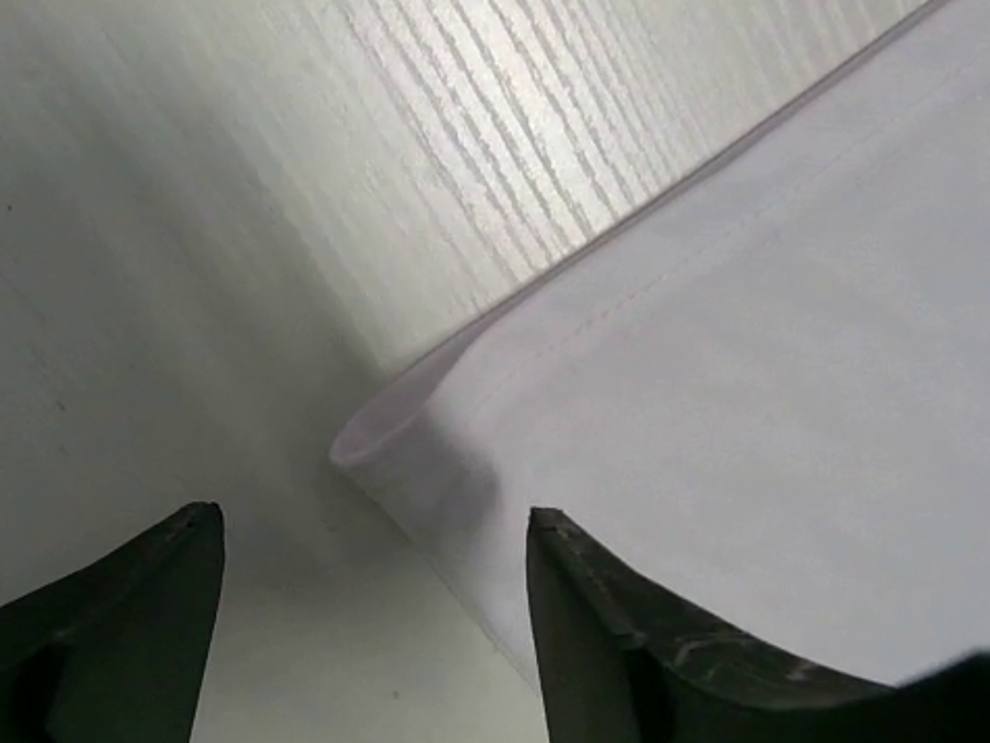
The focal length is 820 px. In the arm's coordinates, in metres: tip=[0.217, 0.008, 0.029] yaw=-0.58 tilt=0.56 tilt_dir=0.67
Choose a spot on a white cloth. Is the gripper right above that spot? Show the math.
White cloth: at (793, 392)
Where the gripper would land: (355, 478)
Gap right in the picture ≈ 0.096 m
Gap up in the picture ≈ 0.015 m
Picture right, in the arm's axes = (cos(yaw), sin(yaw)) = (cos(-0.58), sin(-0.58)) = (0.836, -0.548)
Picture up, in the arm's axes = (-sin(yaw), cos(yaw)) = (0.548, 0.836)
Move = gap right * picture right + gap up * picture up = 0.096 * (0.836, -0.548) + 0.015 * (0.548, 0.836) = (0.088, -0.040) m
Goal = tip + move = (0.217, 0.008) + (0.088, -0.040) = (0.305, -0.032) m
Length of the move = sqrt(0.088^2 + (-0.040)^2) = 0.097 m
Lined up (within 0.02 m)? 0.097 >= 0.02, so no
